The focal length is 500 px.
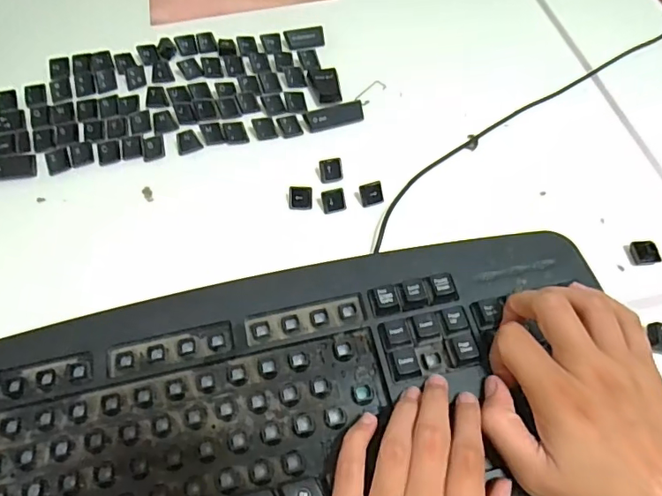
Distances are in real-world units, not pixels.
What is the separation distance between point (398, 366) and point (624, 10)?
0.454 meters

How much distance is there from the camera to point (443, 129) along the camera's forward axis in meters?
0.424

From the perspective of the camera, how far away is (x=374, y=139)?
417 millimetres

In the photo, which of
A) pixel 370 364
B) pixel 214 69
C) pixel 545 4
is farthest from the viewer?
pixel 545 4

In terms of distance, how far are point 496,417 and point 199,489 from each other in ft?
0.551

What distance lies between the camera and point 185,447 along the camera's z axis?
0.285 m

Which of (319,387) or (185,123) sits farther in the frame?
(185,123)

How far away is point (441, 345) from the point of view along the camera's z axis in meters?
0.311

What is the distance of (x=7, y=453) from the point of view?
28.1cm

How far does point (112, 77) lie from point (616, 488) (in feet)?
1.556

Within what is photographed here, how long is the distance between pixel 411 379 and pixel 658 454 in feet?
0.418

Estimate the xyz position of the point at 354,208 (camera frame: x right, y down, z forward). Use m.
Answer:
(0.018, -0.030, 0.382)

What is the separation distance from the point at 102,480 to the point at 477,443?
0.204 metres

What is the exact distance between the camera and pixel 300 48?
18.40 inches

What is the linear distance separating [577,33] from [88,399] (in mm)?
521

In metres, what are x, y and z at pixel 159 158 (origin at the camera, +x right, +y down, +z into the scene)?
(-0.141, -0.074, 0.408)

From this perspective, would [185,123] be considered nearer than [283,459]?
No

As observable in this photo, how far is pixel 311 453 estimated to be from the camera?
0.936 ft

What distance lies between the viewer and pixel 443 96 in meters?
0.443

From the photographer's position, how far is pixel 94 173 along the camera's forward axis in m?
0.400

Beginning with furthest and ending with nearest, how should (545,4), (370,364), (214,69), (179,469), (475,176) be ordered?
(545,4), (214,69), (475,176), (370,364), (179,469)

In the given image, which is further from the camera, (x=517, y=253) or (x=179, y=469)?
(x=517, y=253)

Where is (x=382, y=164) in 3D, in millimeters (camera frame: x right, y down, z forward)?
(42, -68, 405)
